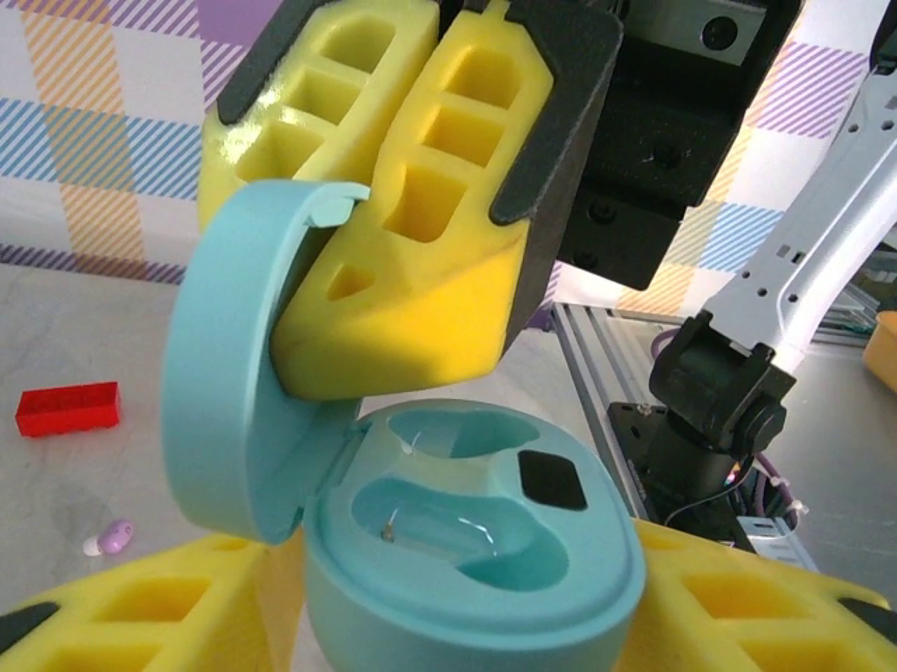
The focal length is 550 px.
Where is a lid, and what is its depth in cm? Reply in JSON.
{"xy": [244, 472], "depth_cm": 5.6}
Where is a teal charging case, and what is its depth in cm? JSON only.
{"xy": [471, 542], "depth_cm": 6.7}
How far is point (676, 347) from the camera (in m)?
0.396
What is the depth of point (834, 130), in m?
0.628
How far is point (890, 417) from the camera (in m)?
0.610
